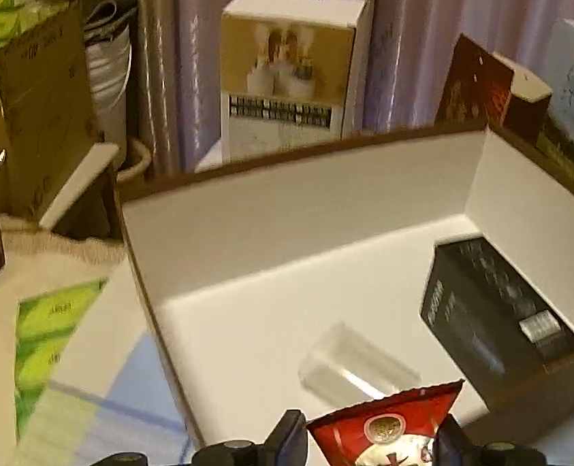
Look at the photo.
Prompt: Camera-to-pixel (572, 132) range?
Response: Approximately 53.4 centimeters.

Prompt: At what distance from the camera does pixel (420, 98) appear?
Response: Maybe 141.1 centimeters.

Prompt: How far is pixel (420, 98) to pixel (129, 296)?
Response: Approximately 120.2 centimeters.

Prompt: how much deeper in the frame is pixel (491, 13) than pixel (252, 7)
Response: Estimated 67.5 centimeters.

Prompt: Pixel (190, 378) vs pixel (256, 55): is the first one farther from the camera? Reply YES or NO.
Response: NO.

Prompt: Range to pixel (129, 296)?
Response: Roughly 42.0 centimeters.

